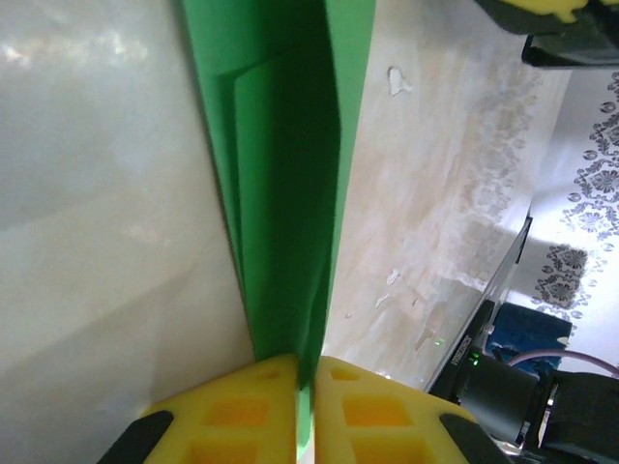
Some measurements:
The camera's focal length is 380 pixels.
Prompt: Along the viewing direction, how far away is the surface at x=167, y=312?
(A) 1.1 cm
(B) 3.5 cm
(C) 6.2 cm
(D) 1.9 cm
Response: C

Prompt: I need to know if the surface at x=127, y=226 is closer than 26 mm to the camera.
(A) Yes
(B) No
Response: B

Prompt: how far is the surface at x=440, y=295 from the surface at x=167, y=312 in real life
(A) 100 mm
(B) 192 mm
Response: B

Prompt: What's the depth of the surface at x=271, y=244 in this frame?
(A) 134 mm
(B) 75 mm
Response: B

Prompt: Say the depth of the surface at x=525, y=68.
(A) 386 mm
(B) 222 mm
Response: B

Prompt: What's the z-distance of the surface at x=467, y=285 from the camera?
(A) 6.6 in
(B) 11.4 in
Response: B

